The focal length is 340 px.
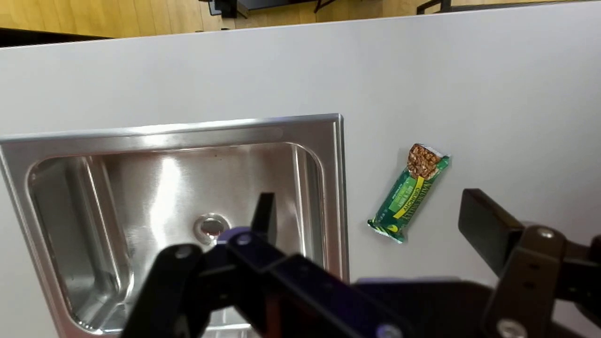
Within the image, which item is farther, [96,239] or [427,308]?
[96,239]

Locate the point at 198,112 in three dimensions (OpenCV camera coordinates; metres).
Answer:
(-0.139, -0.070, 0.456)

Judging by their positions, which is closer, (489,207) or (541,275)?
(541,275)

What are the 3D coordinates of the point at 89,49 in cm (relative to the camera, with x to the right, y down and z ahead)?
(-27.3, -14.8, 43.8)

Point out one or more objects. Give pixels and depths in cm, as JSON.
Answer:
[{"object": "green-wrapped candy bar", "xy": [408, 194], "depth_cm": 44.7}, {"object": "sink", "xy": [335, 197], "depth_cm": 48.0}]

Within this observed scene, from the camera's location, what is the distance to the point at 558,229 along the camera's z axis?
1.592ft

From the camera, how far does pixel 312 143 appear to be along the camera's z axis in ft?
1.504

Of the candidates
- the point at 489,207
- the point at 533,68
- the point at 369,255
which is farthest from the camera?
the point at 369,255

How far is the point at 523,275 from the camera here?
0.085m

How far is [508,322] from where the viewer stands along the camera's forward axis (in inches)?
2.73

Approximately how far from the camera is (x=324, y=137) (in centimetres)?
45.5

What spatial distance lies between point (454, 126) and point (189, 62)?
35.1 cm

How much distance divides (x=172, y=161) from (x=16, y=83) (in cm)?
22.6

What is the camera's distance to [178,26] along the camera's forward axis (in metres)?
1.262

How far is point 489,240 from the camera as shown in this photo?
5.29 inches

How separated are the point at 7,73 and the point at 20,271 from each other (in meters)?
0.305

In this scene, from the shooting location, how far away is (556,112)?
0.437 m

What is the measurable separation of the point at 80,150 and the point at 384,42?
43.0 cm
